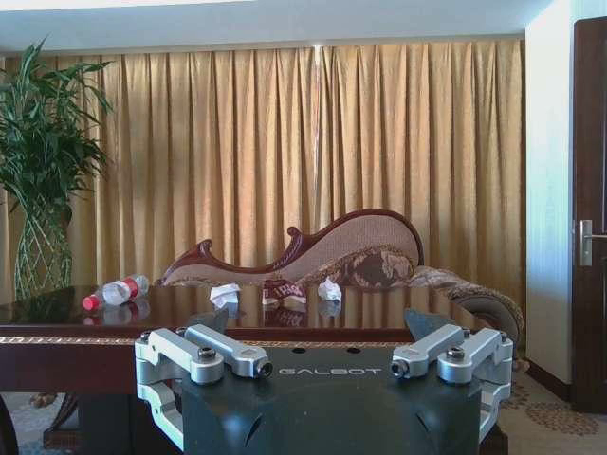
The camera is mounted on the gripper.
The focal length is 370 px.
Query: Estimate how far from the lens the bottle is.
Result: 94 cm
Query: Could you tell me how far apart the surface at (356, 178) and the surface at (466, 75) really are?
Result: 116 cm
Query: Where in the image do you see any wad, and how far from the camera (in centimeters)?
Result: (225, 295), 94 cm
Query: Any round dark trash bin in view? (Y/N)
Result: N
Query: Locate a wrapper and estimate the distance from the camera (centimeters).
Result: (282, 291), 95 cm
